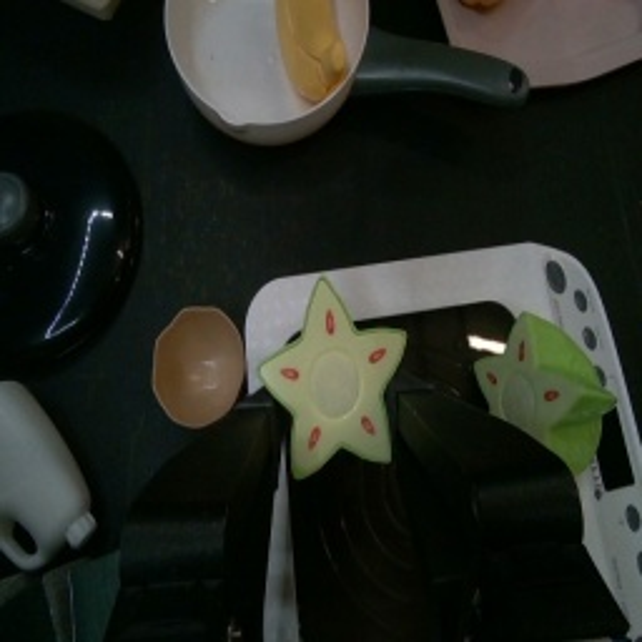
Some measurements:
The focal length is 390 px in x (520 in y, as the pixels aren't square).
Find the depth of pixel <214, 573>. Roughly is fine. 69 mm.
What's the z-distance of pixel <144, 583> from the camera? Roughly is fine. 69 mm.
Check: pixel <492, 515> nearer than 33 mm to camera? No.
What's the distance from my viewpoint to pixel <573, 515>? Roughly is fine. 72 mm.
How far is pixel <144, 583> away from pixel <573, 515>? Roughly is fine. 78 mm.
